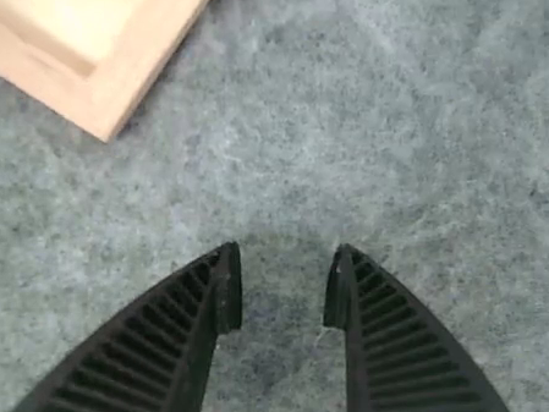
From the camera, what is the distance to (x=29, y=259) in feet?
0.42

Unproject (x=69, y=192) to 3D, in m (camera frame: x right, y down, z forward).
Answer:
(-0.047, -0.003, 0.128)

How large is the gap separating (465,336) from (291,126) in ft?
0.23

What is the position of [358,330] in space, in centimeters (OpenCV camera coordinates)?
(1.5, 2.3, 10.2)

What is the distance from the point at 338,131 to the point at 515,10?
56mm

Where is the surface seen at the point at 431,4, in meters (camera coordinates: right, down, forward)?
(0.039, -0.050, 0.135)

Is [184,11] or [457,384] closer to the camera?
[457,384]

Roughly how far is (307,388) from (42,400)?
7.2cm

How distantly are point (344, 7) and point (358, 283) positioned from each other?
0.219ft

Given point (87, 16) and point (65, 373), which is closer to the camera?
point (65, 373)

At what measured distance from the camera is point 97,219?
129mm

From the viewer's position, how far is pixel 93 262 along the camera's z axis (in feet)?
0.43

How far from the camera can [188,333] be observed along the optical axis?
10.1 centimetres

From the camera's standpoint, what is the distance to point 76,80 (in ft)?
0.39

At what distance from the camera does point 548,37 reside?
14.0 cm

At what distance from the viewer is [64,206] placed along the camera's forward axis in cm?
12.9

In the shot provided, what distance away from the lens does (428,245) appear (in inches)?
5.50

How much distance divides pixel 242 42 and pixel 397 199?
0.179 feet

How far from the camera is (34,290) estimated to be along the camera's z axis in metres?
0.13

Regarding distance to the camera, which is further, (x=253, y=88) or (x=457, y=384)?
(x=253, y=88)

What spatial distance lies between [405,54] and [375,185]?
0.03m
